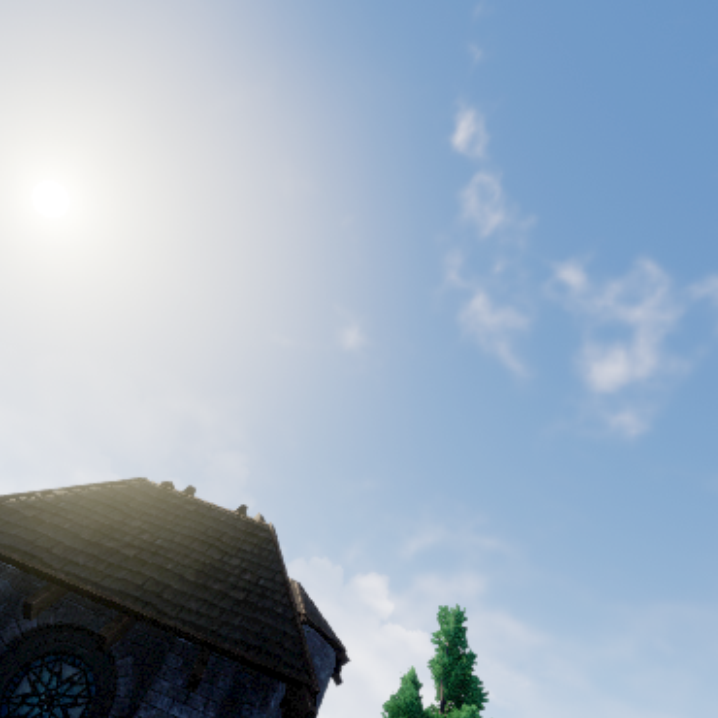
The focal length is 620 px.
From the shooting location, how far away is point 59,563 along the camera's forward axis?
28.8 ft

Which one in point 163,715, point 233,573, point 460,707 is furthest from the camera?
point 460,707

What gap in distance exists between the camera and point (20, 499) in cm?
1026

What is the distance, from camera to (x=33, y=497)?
10.5 meters

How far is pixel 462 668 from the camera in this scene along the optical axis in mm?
11745

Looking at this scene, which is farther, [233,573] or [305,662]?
[233,573]

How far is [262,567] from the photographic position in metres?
10.3

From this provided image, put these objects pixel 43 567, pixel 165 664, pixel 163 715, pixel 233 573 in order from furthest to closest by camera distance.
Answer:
1. pixel 233 573
2. pixel 43 567
3. pixel 165 664
4. pixel 163 715

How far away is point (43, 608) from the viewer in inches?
323

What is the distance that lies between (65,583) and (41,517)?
196 centimetres

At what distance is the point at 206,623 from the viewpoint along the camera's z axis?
8368mm

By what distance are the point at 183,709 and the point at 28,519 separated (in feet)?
14.4

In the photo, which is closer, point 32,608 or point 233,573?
point 32,608

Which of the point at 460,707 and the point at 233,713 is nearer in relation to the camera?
the point at 233,713

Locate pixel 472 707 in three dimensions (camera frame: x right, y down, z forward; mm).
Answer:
(1987, 6190, 10391)

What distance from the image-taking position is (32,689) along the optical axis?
806 centimetres

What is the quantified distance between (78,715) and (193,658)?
1847mm

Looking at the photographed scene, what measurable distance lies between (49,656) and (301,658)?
3.87 meters

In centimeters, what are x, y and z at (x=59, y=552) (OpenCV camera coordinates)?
(-475, 309, 907)

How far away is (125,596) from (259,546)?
2941mm

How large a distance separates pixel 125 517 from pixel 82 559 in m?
1.65

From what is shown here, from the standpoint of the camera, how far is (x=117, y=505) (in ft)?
36.0

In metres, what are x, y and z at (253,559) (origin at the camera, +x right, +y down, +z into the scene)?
(-1.88, 3.60, 10.42)
